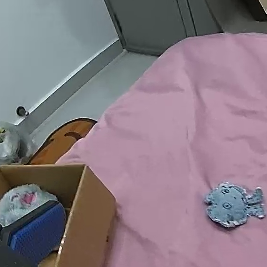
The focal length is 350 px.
How wide must the gripper open to fit around the flat blue-grey fish toy at x=234, y=202? [cm] A rough figure will do.
7 centimetres
distance camera the flat blue-grey fish toy at x=234, y=202
[cm] A rough figure will do.
39 centimetres
what is distance of the cardboard box at x=91, y=200 to the camera
[cm] A rough figure will do.
38 centimetres
how far is it the cardboard box at x=91, y=200 to the flat blue-grey fish toy at x=234, y=202
[cm] A rough figure will do.
16 centimetres
